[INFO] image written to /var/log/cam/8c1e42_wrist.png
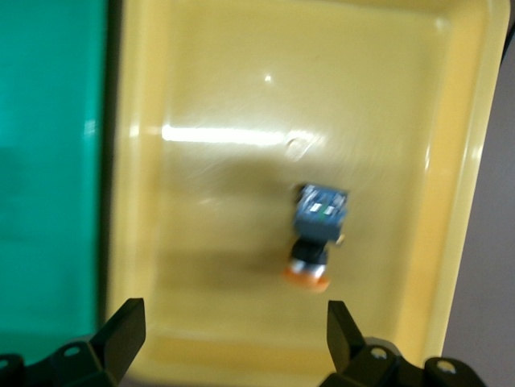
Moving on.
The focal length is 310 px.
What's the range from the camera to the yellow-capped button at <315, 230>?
238 millimeters.
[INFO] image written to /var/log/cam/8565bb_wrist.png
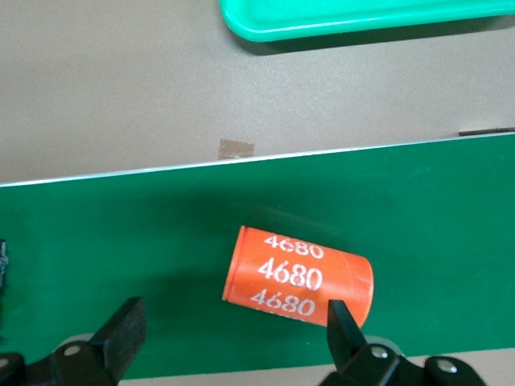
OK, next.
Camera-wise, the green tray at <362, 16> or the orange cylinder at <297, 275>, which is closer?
The orange cylinder.
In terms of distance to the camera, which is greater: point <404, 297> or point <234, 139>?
Point <234, 139>.
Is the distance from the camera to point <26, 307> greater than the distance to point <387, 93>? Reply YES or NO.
NO.
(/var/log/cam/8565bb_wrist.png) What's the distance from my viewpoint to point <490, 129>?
259 millimeters.
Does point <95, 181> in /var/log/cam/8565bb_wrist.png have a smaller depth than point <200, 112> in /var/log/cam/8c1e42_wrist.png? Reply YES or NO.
YES.
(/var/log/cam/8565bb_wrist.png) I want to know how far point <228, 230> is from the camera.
203 millimeters.
